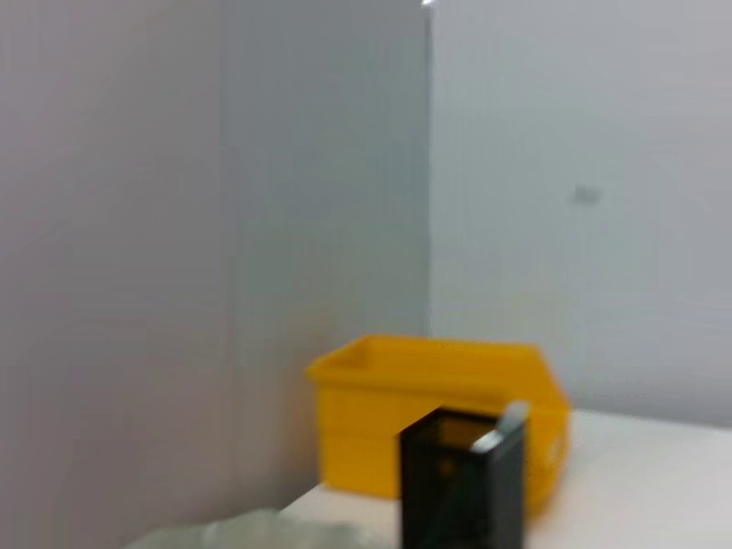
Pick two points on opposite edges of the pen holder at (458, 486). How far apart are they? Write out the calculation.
Physical size ≈ 8.8 cm
Edges: (400, 475), (524, 475)
Apparent size = 524 - 400 = 124 px
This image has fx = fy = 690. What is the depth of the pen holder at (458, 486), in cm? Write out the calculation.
Distance from the camera = focal length · physical size / apparent size = 690 · 8.8 / 124 = 49.0 cm
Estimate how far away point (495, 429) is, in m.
0.520
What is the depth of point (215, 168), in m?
0.577
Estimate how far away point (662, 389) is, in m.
0.866
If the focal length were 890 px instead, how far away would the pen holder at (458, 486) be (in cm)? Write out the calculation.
Distance from the camera = focal length · physical size / apparent size = 890 · 8.8 / 124 = 63.2 cm
